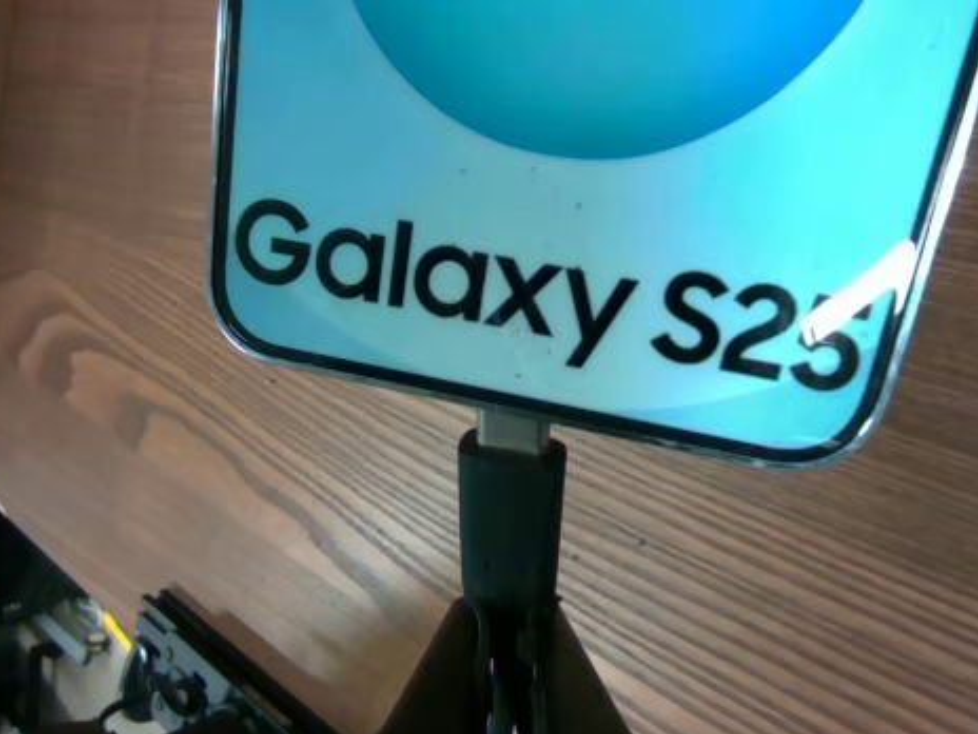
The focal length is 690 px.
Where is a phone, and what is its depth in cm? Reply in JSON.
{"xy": [578, 218], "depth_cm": 6.7}
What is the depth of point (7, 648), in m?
2.422
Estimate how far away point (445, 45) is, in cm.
6.6
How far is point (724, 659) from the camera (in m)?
0.284
